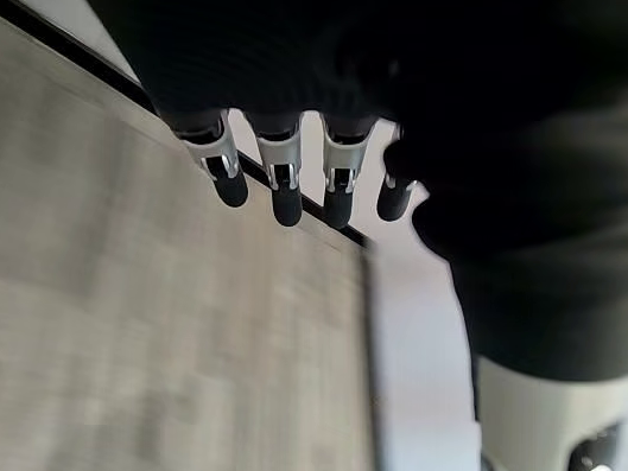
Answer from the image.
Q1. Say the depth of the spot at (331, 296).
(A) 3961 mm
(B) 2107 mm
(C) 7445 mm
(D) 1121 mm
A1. (D) 1121 mm

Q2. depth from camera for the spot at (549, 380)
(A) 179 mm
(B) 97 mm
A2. (B) 97 mm

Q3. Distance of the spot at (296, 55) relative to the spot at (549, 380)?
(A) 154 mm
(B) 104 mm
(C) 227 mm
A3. (B) 104 mm

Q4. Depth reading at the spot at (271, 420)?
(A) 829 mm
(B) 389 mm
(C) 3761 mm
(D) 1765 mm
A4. (A) 829 mm

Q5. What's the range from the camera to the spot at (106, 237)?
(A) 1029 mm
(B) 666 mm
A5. (B) 666 mm

